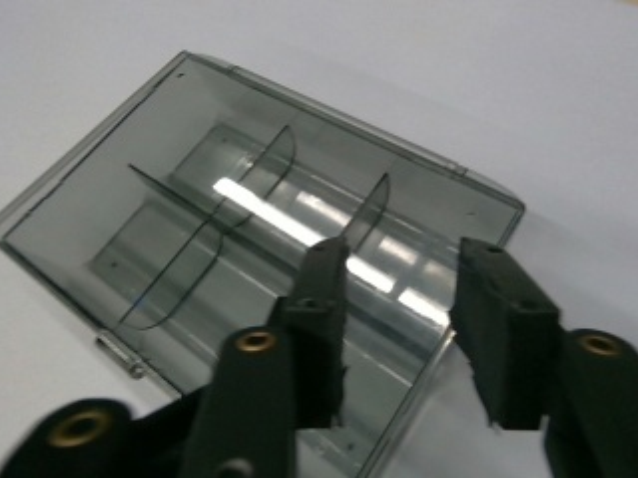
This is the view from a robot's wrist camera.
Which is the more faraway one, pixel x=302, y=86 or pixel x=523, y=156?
Pixel x=302, y=86.

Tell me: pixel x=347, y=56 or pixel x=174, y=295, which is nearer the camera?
Pixel x=174, y=295.

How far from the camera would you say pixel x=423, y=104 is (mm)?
237 millimetres.

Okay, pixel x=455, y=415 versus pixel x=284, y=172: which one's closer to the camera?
Pixel x=455, y=415.

